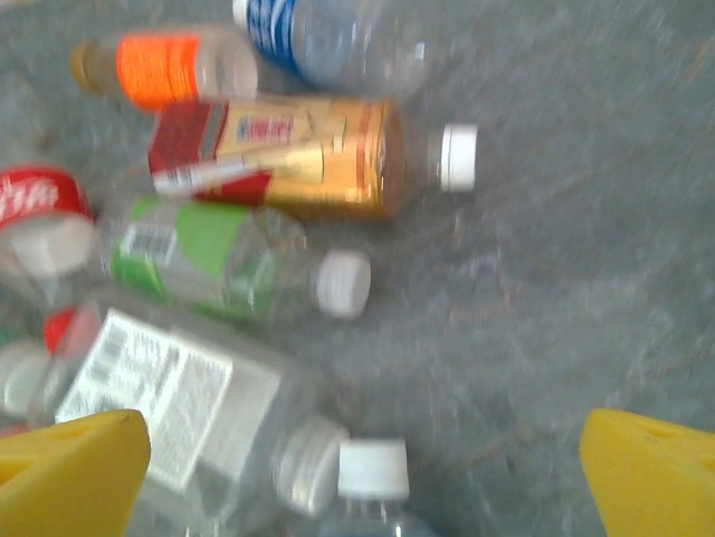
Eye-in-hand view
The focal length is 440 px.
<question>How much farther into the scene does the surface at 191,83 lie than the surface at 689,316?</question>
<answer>My estimate is 0.060 metres.</answer>
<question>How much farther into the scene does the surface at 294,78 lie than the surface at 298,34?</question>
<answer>My estimate is 0.055 metres.</answer>
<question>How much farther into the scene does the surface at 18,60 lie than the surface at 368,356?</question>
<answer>My estimate is 0.181 metres.</answer>
